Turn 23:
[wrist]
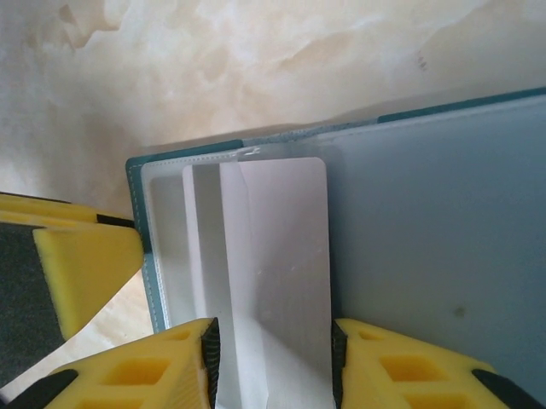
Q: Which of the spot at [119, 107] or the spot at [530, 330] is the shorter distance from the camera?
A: spot at [530, 330]
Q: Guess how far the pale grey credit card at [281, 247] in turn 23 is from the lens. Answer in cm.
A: 9.8
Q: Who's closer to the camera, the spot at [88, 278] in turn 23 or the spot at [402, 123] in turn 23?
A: spot at [402, 123] in turn 23
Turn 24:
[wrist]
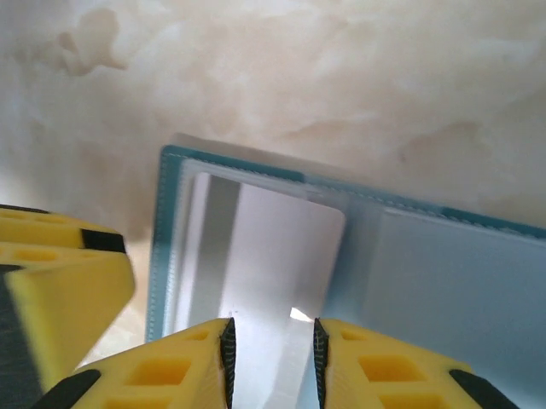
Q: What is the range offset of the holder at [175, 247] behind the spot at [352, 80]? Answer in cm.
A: 2.9
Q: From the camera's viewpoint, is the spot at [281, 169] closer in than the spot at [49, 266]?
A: no
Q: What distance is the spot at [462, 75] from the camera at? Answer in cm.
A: 9.2
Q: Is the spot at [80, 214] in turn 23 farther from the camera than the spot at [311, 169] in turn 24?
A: yes
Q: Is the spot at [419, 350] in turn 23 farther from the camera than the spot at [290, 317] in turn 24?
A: no
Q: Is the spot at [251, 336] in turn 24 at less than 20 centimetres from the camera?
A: yes
